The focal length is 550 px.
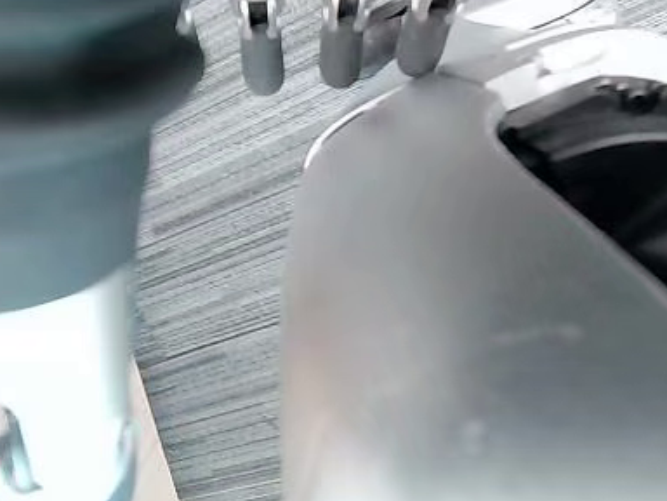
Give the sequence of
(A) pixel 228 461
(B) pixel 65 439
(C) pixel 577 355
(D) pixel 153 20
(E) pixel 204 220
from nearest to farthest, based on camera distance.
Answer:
(D) pixel 153 20 → (C) pixel 577 355 → (B) pixel 65 439 → (E) pixel 204 220 → (A) pixel 228 461

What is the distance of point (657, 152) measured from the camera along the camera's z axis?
0.462ft

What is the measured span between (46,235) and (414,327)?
0.201 ft

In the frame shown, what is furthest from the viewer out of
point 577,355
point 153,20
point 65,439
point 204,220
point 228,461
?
point 228,461

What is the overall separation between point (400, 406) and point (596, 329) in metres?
0.03

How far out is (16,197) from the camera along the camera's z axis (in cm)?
6.4

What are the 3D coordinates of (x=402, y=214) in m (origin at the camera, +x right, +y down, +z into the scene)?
(0.014, -0.008, 0.119)

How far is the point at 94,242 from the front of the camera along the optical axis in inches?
3.00

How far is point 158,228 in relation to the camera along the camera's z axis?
66.9 cm

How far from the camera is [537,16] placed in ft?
0.64

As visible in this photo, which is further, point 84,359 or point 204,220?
point 204,220

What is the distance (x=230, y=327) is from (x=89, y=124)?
655mm

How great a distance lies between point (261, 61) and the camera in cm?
16.5

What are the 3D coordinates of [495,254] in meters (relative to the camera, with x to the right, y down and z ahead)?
(0.027, 0.001, 0.100)

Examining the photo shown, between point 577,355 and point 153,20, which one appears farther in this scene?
point 577,355

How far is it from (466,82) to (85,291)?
130 millimetres

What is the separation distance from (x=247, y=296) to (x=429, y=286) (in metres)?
0.59

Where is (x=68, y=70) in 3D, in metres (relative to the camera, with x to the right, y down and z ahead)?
(-0.029, -0.020, 0.056)

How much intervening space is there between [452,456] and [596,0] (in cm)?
18.6

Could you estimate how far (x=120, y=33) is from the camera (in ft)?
0.19

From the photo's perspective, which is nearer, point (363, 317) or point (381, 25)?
point (363, 317)

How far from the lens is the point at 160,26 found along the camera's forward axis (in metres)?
0.06

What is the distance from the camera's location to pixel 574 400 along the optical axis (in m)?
0.08
